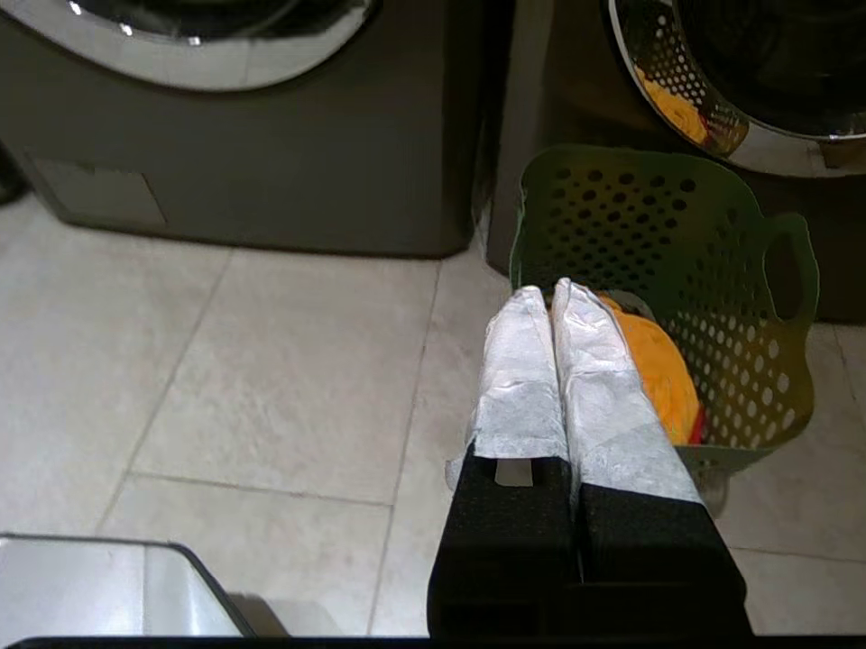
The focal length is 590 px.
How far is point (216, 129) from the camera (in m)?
0.76
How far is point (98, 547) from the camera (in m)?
0.44
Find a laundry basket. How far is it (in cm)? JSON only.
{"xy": [715, 297], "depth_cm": 73.7}
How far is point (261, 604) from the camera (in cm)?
65.3
